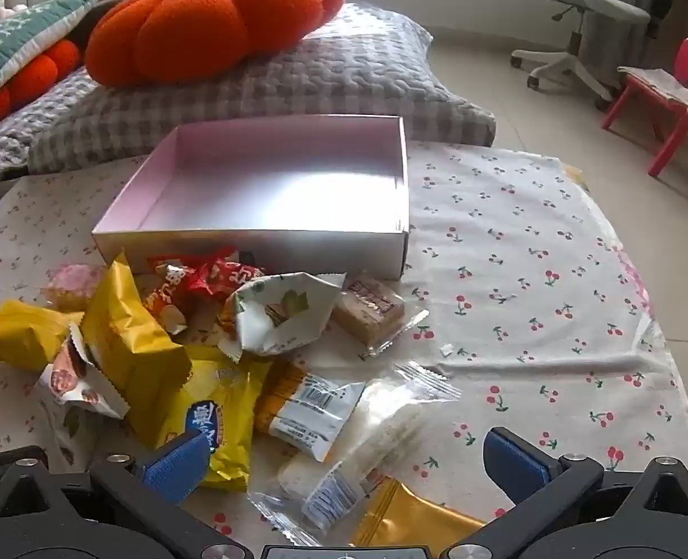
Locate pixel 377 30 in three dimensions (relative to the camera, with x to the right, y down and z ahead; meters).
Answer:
(0.054, -0.423, 0.620)

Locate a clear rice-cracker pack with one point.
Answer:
[369,448]

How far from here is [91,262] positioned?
1.155ft

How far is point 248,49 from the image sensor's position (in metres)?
0.45

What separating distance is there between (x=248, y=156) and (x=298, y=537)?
1.282 feet

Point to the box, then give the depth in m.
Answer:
(256, 238), 0.292 m

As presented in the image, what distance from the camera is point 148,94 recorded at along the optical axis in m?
0.47

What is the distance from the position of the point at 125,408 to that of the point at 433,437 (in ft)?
0.59

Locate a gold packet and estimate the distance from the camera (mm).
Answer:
[415,522], 181 mm

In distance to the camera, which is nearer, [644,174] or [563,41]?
[644,174]

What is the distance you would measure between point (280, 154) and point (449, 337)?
285mm

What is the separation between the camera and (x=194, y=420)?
0.21 m

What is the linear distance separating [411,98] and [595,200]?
77.9 centimetres

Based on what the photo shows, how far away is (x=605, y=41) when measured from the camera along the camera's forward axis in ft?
4.87

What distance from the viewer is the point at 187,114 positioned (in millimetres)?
467

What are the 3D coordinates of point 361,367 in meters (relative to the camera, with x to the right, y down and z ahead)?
(0.011, 0.055, 0.261)

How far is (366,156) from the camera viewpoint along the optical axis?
0.44 m

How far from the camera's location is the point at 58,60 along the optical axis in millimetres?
645

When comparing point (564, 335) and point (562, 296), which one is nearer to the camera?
point (564, 335)

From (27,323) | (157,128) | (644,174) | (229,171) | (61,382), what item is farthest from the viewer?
(644,174)
